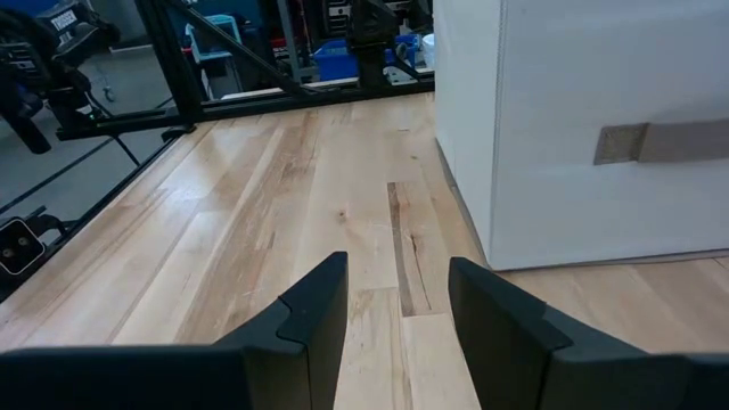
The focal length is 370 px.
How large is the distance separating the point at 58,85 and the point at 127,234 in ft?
1.613

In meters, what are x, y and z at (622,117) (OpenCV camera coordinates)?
(0.155, -0.054, 0.221)

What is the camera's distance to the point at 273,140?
1.950 ft

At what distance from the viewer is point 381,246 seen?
0.337 meters

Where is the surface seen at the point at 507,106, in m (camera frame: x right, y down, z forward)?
(0.084, -0.060, 0.217)

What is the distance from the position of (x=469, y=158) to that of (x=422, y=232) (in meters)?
0.081

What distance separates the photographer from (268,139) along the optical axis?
602 millimetres

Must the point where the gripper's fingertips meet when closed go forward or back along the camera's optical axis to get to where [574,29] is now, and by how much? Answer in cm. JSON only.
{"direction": "forward", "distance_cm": 8.4}

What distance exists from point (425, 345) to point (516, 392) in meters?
0.185

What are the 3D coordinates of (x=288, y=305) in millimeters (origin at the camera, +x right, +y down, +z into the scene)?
(-15, 19, 72)

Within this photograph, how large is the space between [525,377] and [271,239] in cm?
32.4

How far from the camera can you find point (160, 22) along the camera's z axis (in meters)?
0.635

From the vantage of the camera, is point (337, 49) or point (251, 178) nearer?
point (251, 178)

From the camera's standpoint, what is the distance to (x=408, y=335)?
25.4 centimetres

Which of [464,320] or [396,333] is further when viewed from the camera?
[396,333]

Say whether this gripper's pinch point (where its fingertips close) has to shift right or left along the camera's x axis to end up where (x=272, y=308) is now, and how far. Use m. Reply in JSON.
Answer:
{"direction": "left", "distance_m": 0.028}

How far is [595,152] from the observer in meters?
0.233

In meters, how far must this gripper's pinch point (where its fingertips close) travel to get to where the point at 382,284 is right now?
0.193

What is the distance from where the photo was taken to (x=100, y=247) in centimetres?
39.5

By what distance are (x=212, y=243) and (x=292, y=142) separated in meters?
0.247

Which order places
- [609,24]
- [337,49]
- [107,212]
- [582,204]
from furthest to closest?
[337,49]
[107,212]
[582,204]
[609,24]

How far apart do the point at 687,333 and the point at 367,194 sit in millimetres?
290

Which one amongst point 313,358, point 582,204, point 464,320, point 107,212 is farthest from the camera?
point 107,212

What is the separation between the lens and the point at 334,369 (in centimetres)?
8.3

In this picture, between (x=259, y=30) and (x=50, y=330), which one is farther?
(x=259, y=30)

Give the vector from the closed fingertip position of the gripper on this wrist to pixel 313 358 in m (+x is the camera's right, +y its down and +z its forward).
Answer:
(-0.019, 0.007, -0.046)

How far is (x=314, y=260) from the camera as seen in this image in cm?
33.2
